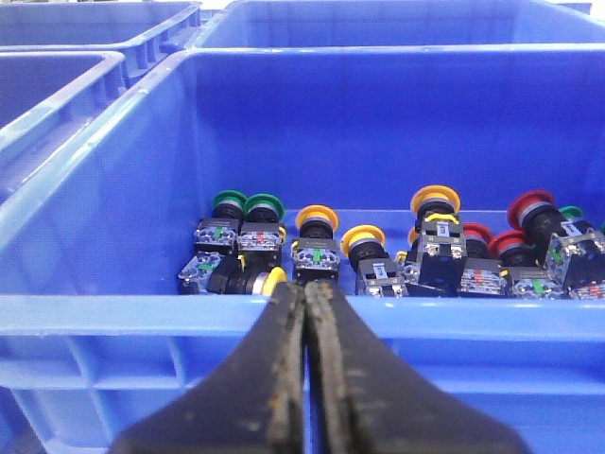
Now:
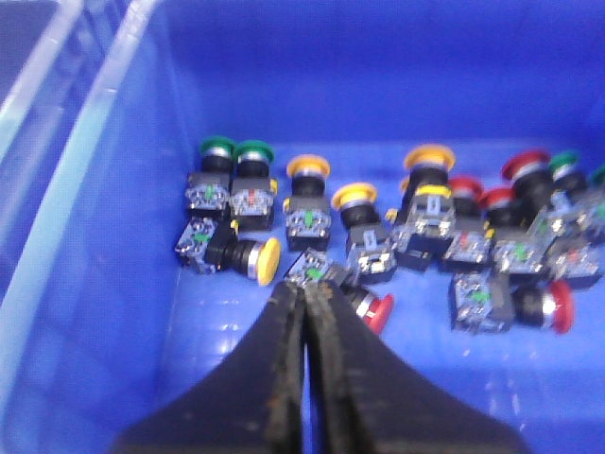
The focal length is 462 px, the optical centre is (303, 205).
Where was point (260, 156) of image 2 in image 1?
[270, 207]
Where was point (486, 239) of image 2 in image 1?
[500, 278]
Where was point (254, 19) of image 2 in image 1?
[271, 76]
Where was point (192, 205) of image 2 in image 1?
[200, 242]
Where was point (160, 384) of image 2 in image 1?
hidden
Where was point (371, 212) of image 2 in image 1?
[380, 250]
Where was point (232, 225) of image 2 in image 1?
[238, 258]
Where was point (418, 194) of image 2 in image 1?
[426, 220]
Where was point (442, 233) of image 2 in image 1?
[454, 255]
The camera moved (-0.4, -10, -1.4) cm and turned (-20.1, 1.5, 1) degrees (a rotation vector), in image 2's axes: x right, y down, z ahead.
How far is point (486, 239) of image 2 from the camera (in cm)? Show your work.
Same point in image 1: (500, 278)
Lens distortion: small
Without the rotation = (500, 278) rotated by (20.1, -1.5, -1) degrees = (487, 111)
Disparity in y = 111 - 239 = -128 px
Pixels from centre = 111 - 205 = -94 px
Depth = (focal length * move down - pixels from centre * move ahead) / disparity = (462 * (-10) - (-94) * (-1.4)) / (-128) = (-4620 - 131.6) / (-128) = -4751.6 / (-128) = 37.1 cm
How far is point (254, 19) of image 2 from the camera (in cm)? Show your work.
Same point in image 1: (271, 76)
Lens distortion: small
Without the rotation = (271, 76) rotated by (20.1, -1.5, -1) degrees = (247, -127)
Disparity in y = -127 - 19 = -146 px
Pixels from centre = -127 - 205 = -332 px
Depth = (focal length * move down - pixels from centre * move ahead) / disparity = (462 * (-10) - (-332) * (-1.4)) / (-146) = (-4620 - 464.8) / (-146) = -5084.8 / (-146) = 34.8 cm
